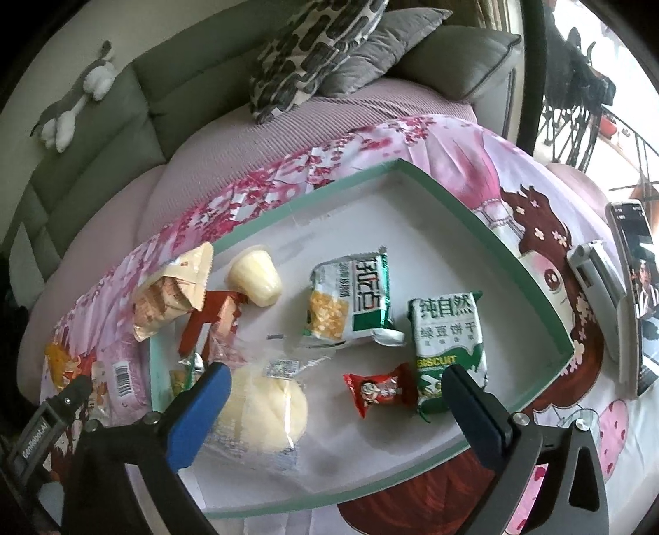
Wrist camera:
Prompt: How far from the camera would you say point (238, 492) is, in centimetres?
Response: I'd estimate 13.2 centimetres.

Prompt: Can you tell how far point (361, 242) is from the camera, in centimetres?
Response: Looks like 21.7 centimetres.

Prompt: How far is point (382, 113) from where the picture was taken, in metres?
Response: The camera is 0.379 metres from point (382, 113).

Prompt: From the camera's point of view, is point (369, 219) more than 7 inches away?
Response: yes

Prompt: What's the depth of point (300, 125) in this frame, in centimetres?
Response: 37.9 centimetres.

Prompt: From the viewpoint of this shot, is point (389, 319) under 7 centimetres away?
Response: no

